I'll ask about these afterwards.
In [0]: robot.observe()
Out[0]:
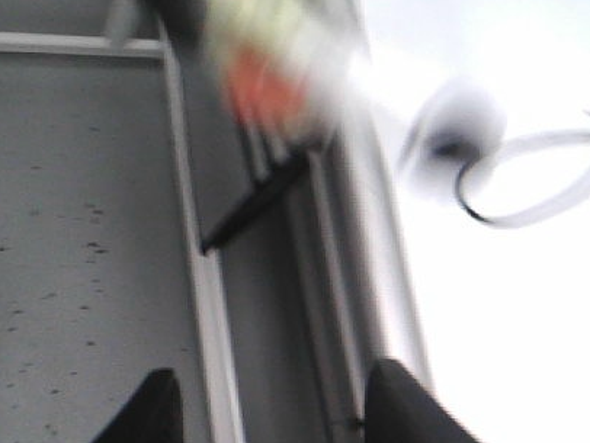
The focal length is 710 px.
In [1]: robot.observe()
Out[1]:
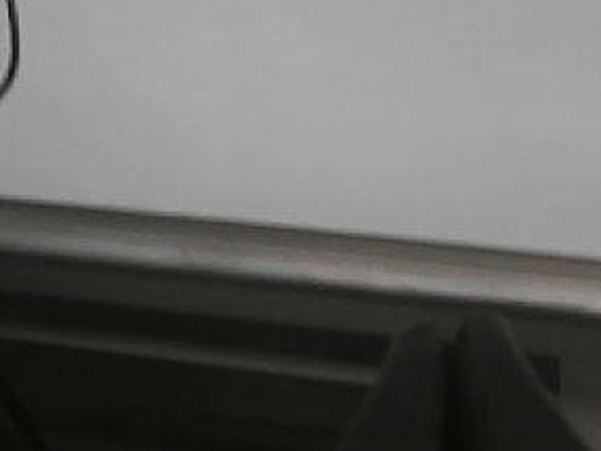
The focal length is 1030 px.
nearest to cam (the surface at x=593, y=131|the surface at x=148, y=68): surface at x=593, y=131
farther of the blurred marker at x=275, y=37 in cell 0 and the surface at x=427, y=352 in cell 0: surface at x=427, y=352 in cell 0
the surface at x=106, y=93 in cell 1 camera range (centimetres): 36.5
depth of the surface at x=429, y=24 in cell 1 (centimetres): 31.7
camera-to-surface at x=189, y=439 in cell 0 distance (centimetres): 106.9
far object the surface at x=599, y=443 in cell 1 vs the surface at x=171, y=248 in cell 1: surface at x=599, y=443 in cell 1
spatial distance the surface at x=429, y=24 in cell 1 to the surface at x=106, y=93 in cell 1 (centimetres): 11.8
